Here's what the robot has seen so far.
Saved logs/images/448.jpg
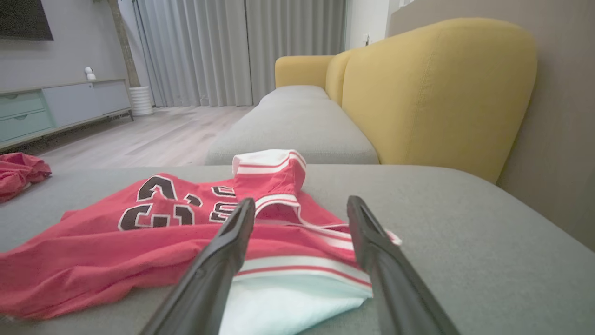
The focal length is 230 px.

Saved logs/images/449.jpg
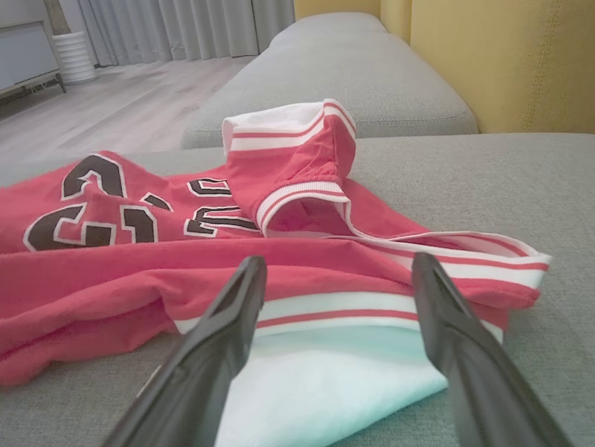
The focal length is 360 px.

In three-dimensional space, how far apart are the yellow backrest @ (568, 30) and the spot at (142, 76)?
My estimate is 3279 millimeters.

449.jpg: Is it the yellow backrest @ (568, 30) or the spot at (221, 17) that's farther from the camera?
Probably the spot at (221, 17).

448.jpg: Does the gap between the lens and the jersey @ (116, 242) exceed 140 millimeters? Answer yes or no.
yes

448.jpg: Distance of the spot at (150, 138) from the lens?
I'd estimate 2060 millimeters.

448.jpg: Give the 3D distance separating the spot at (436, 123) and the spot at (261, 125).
Roughly 562 millimeters.

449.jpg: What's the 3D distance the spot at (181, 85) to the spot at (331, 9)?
Roughly 1196 millimeters in a straight line.

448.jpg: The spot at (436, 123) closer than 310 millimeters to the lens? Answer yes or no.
no

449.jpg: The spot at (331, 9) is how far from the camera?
It's roughly 2598 millimeters from the lens.

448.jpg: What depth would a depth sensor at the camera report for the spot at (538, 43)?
Its depth is about 517 millimeters.

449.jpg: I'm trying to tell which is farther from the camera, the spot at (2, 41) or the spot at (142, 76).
That's the spot at (142, 76).

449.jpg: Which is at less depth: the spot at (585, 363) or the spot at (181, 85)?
The spot at (585, 363) is in front.

